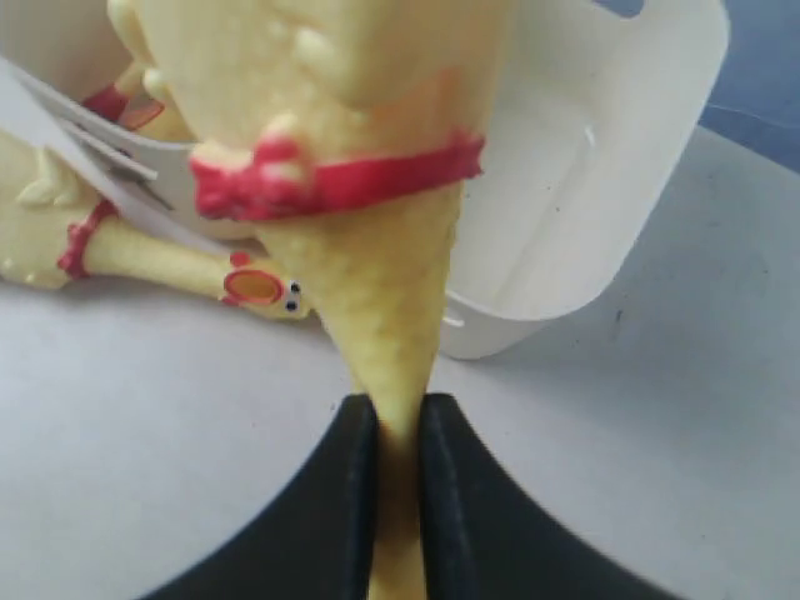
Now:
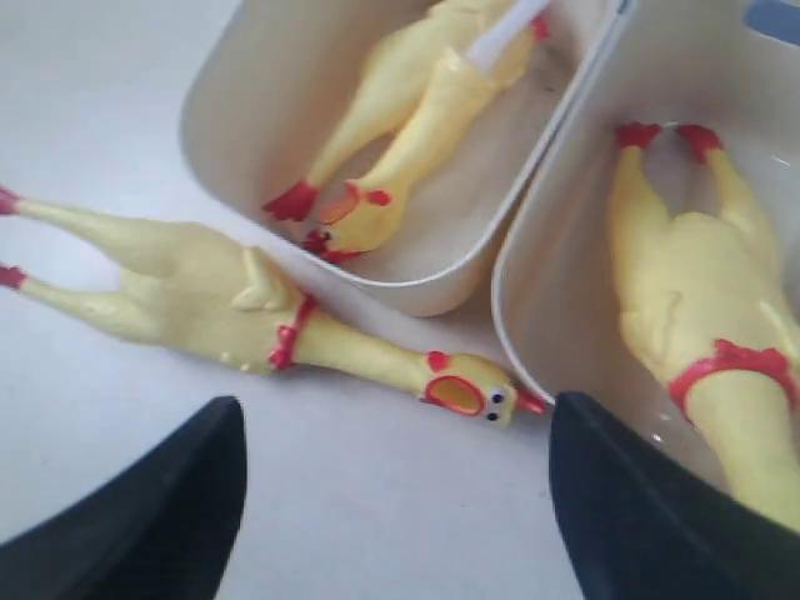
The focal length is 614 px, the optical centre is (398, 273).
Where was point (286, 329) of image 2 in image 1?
[77, 227]
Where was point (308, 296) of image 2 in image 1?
[104, 200]
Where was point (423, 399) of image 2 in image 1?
[224, 299]
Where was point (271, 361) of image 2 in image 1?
[60, 267]
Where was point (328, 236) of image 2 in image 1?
hidden
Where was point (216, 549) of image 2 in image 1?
on the gripper
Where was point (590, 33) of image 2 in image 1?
out of view
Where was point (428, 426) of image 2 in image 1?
[231, 338]
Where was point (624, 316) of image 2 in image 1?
hidden
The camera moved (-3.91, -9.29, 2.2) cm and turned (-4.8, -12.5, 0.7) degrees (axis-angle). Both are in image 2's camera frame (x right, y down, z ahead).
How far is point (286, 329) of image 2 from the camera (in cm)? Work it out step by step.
Match in image 1: (77, 227)
Lens distortion: small
Without the rotation = (77, 227) rotated by (4.8, 12.5, -0.7) degrees = (230, 184)
Shift in y = 184 - 329 = -145 px
Pixels from centre = 184 - 273 = -89 px
Depth = (focal length * move down - pixels from centre * move ahead) / shift = (614 * (-9.29) - (-89) * 2.2) / (-145) = (-5704.06 - (-195.8)) / (-145) = -5508.26 / (-145) = 38.0 cm
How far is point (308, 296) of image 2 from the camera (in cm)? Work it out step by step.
Match in image 1: (104, 200)
Lens distortion: small
Without the rotation = (104, 200) rotated by (4.8, 12.5, -0.7) degrees = (252, 157)
Shift in y = 157 - 296 = -139 px
Pixels from centre = 157 - 273 = -116 px
Depth = (focal length * move down - pixels from centre * move ahead) / shift = (614 * (-9.29) - (-116) * 2.2) / (-139) = (-5704.06 - (-255.2)) / (-139) = -5448.86 / (-139) = 39.2 cm
